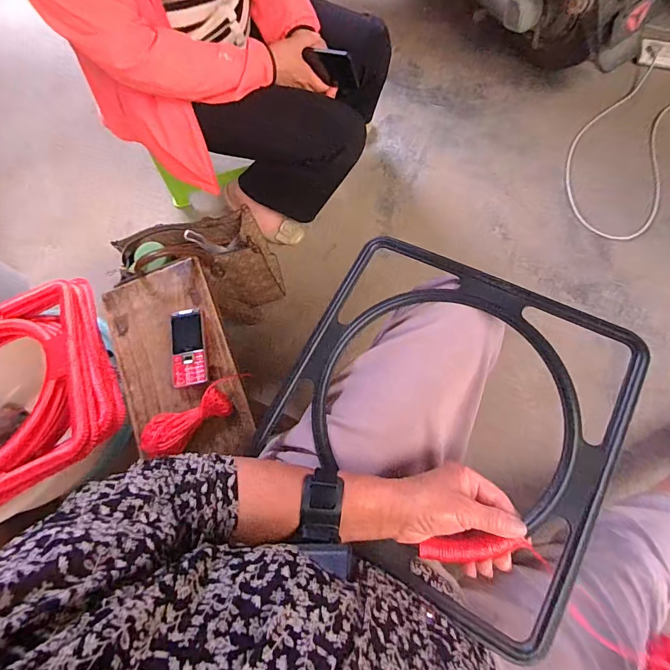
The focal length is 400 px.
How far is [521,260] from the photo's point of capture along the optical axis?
972mm

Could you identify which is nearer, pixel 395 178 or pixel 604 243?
pixel 604 243

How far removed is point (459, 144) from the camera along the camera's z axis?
1.101m

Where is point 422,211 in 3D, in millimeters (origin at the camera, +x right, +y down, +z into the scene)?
(238, -336, 1048)

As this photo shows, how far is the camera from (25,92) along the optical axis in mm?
1476

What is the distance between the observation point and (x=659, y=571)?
0.547 metres

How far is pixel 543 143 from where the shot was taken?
105.7 centimetres

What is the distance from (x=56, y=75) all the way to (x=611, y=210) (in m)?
2.040

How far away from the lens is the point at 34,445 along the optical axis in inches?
23.75

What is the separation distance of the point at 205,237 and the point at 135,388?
35.9 centimetres

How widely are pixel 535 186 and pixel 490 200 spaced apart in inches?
4.90

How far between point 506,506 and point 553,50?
1.225 meters

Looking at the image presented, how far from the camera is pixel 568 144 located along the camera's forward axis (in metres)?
1.043

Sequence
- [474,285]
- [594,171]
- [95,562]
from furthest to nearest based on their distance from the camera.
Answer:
[594,171]
[474,285]
[95,562]

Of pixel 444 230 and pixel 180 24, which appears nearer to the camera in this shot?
pixel 180 24

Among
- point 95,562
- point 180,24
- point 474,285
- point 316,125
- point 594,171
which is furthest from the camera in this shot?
point 594,171

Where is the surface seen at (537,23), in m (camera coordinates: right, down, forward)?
(0.532, -0.820, 0.972)

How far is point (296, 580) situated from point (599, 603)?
17.25 inches

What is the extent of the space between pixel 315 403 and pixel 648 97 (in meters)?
1.315

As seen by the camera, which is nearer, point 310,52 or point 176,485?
point 176,485

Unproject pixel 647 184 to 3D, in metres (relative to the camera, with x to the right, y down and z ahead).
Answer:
(0.772, -0.374, 0.938)

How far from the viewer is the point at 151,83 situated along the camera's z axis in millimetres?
610

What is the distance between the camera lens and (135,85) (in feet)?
2.006
